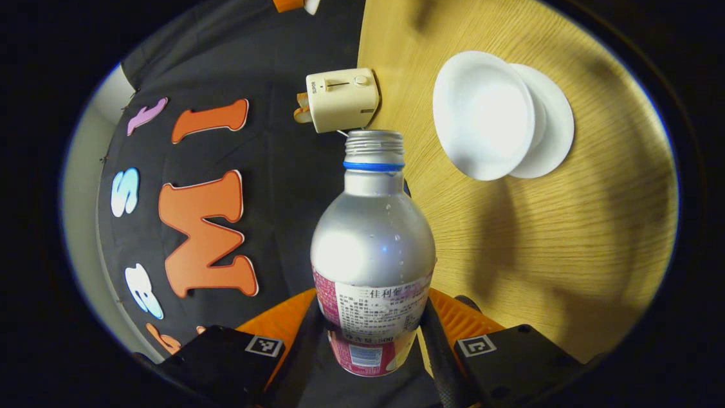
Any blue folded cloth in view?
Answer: No.
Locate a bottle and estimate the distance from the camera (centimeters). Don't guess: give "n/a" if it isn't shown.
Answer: (372, 241), 7.7cm
